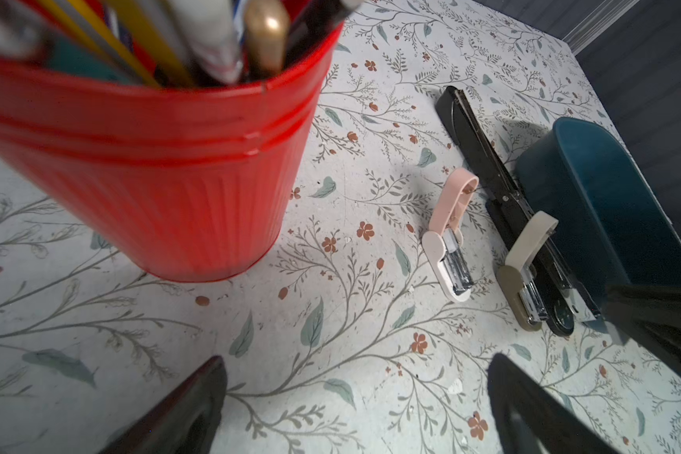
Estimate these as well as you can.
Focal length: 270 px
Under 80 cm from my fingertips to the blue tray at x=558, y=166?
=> yes
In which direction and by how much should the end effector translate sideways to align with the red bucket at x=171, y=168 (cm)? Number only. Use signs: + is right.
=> -4.2
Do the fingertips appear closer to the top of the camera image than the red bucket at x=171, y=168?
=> no
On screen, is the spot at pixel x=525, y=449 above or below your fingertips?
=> below
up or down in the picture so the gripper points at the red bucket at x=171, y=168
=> up
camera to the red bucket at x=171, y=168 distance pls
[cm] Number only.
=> 6.0
